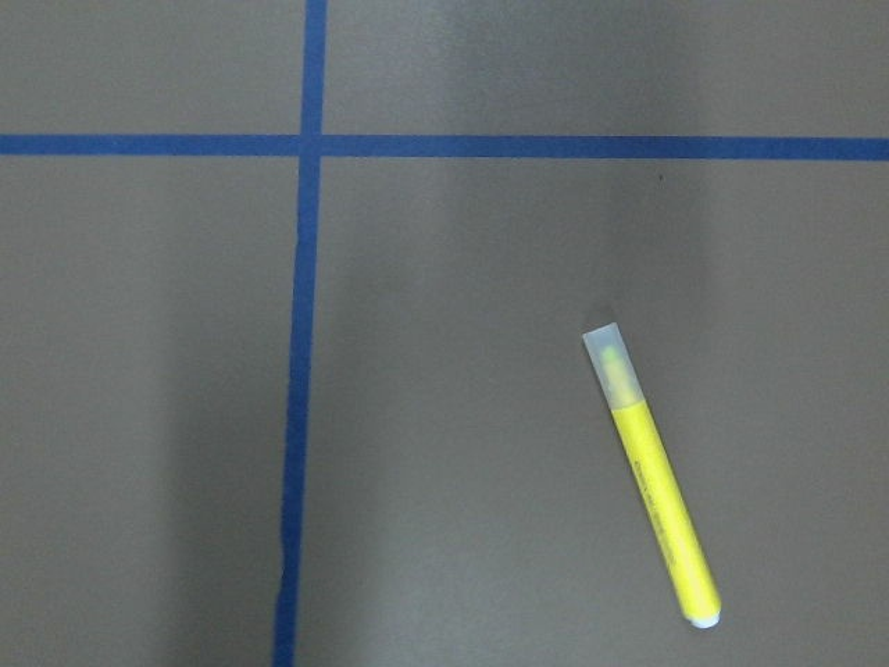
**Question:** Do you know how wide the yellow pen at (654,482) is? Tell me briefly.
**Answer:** 1.6 cm

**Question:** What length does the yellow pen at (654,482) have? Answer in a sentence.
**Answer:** It's 13.7 cm long.

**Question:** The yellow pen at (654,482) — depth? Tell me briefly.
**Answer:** Around 27.9 cm.

